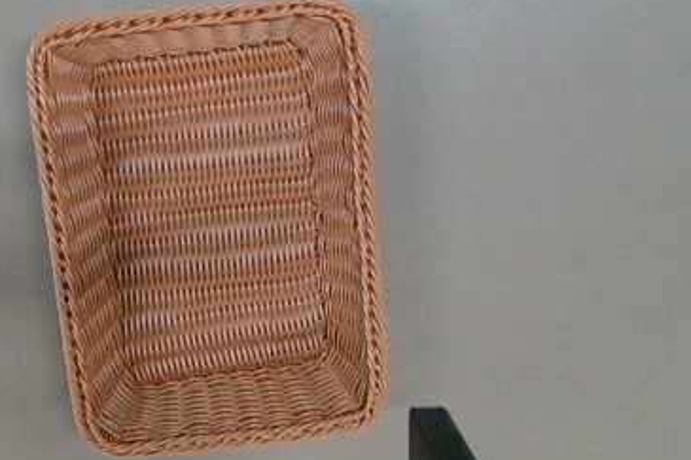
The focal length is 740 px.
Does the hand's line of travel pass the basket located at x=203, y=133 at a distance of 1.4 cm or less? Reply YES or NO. NO
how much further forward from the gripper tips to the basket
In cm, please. Approximately 43.6 cm
